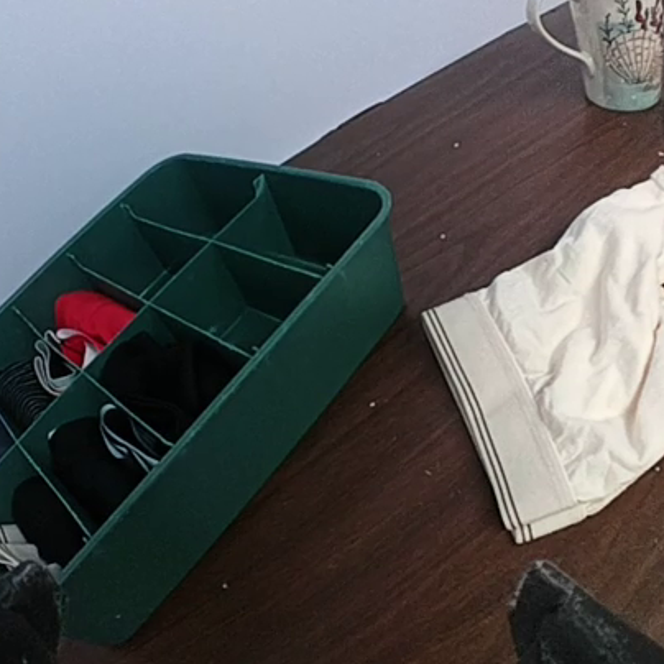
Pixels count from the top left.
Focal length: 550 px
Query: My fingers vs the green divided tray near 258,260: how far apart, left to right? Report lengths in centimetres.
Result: 1.7 cm left.
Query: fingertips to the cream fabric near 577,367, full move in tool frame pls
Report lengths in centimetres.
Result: 14.7 cm right / 4.0 cm down / 15.7 cm forward.
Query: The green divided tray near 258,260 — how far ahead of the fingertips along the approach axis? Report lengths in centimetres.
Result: 25.6 cm.
